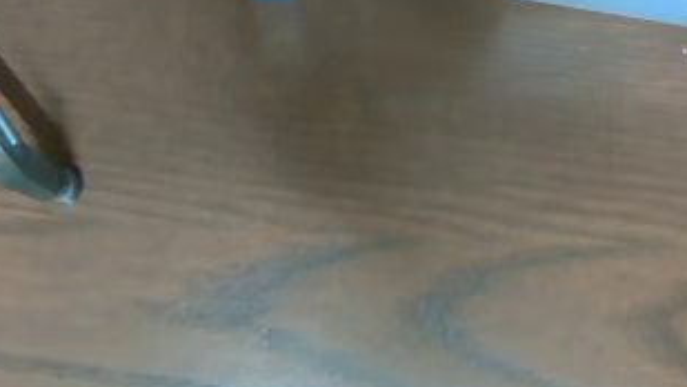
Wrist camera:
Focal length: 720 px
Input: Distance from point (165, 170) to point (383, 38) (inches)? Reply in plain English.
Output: Approximately 4.8 inches.
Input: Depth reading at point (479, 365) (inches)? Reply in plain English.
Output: About 13.2 inches from the camera.
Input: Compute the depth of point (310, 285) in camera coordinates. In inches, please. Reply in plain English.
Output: It's 13.4 inches away.
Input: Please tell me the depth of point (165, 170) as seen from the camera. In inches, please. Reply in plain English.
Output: About 13.7 inches from the camera.
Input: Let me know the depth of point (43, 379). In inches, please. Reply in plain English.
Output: 13.3 inches or so.
